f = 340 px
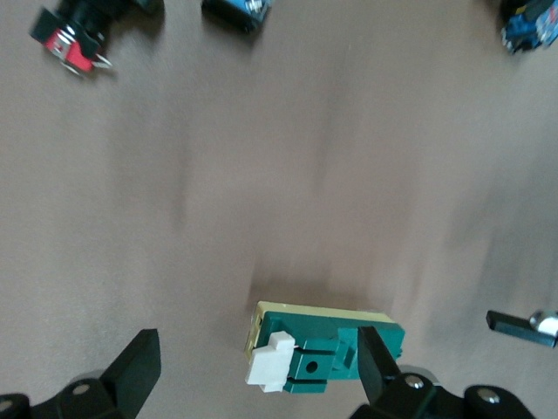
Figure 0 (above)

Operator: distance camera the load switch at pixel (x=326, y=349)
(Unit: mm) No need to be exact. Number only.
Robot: 227
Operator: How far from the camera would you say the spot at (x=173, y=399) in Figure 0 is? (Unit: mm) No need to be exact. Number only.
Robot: 246
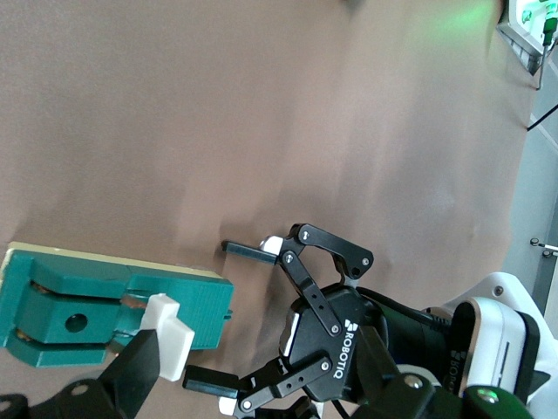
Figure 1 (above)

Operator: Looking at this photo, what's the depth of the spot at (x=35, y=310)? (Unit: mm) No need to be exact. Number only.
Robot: 147
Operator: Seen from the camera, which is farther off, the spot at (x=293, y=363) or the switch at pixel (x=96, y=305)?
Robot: spot at (x=293, y=363)
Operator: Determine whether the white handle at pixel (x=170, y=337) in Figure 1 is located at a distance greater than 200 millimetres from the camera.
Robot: no
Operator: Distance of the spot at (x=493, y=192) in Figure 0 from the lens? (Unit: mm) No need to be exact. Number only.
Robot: 315
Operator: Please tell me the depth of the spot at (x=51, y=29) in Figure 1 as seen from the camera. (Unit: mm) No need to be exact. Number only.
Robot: 166
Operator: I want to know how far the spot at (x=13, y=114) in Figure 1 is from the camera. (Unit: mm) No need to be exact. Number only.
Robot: 162
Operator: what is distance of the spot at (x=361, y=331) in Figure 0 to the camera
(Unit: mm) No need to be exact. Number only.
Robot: 141
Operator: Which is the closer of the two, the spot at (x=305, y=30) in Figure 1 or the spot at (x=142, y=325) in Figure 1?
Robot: spot at (x=142, y=325) in Figure 1
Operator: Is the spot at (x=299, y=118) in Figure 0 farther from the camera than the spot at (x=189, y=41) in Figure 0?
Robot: yes
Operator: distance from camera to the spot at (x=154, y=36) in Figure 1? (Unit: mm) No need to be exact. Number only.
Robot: 196
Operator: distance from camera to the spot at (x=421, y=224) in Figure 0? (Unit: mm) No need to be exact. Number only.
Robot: 293
